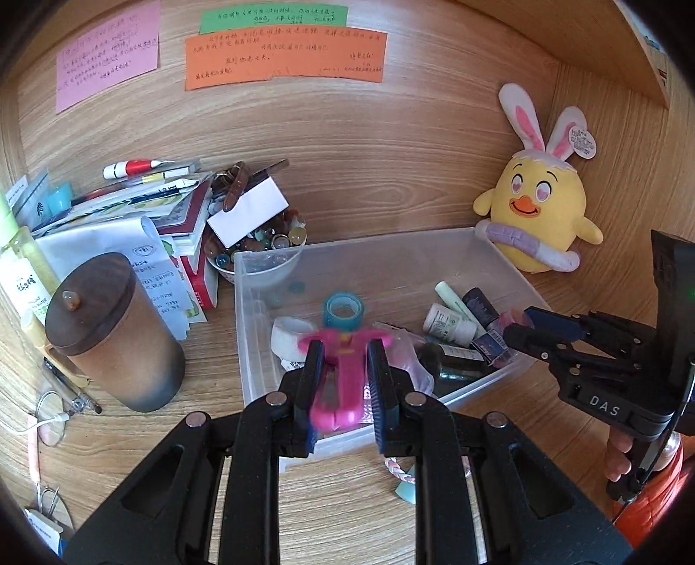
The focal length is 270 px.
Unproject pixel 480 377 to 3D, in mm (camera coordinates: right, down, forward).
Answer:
(103, 74, 178)

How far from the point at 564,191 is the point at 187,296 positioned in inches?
17.85

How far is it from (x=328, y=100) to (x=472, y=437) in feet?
0.990

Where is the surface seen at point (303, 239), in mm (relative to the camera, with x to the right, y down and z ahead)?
(-45, -42, 268)

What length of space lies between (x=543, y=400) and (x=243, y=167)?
0.379 m

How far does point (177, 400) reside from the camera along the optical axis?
0.601 feet

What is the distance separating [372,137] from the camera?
11.09 inches

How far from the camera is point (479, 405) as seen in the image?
204mm

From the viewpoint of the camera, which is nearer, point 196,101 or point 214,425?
point 214,425

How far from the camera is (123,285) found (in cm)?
12.4

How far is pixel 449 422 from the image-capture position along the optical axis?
6.3 cm

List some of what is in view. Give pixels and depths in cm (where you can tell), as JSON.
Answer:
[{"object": "clear plastic bin", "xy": [330, 256]}, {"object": "yellow chick plush", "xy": [536, 204], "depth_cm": 27.4}, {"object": "brown lidded cup", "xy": [110, 330]}]

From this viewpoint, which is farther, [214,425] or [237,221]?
[237,221]

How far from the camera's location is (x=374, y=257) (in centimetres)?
25.6

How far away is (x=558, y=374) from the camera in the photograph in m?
0.114

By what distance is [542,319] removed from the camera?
0.558ft

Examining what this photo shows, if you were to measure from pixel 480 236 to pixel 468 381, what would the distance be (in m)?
0.168

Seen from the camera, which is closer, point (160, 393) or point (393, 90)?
point (160, 393)
